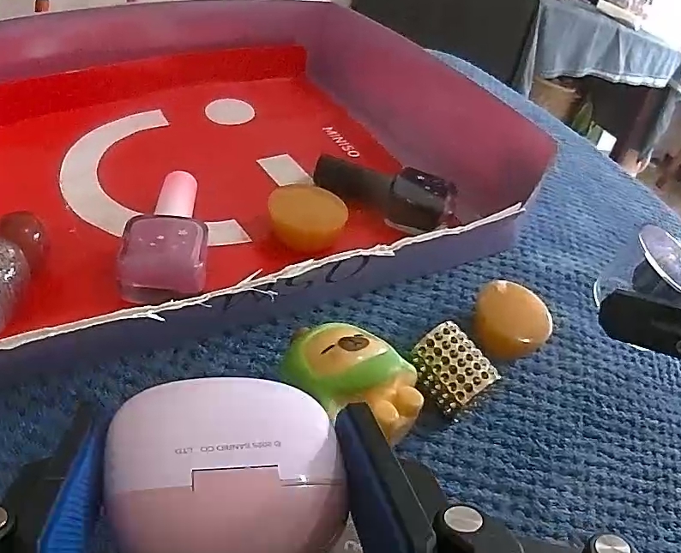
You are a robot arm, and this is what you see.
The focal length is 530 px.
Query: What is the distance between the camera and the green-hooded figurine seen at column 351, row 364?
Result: Roughly 0.161 m.
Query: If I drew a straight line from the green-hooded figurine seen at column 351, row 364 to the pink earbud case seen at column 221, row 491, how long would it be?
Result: Roughly 0.075 m.
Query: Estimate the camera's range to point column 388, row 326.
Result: Roughly 0.223 m.
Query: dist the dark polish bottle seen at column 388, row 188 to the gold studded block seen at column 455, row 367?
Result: Roughly 0.116 m.
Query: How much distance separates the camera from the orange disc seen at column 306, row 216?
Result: Roughly 0.238 m.
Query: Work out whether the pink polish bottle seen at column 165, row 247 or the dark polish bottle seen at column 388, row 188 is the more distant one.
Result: The dark polish bottle.
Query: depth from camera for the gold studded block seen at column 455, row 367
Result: Roughly 0.187 m.
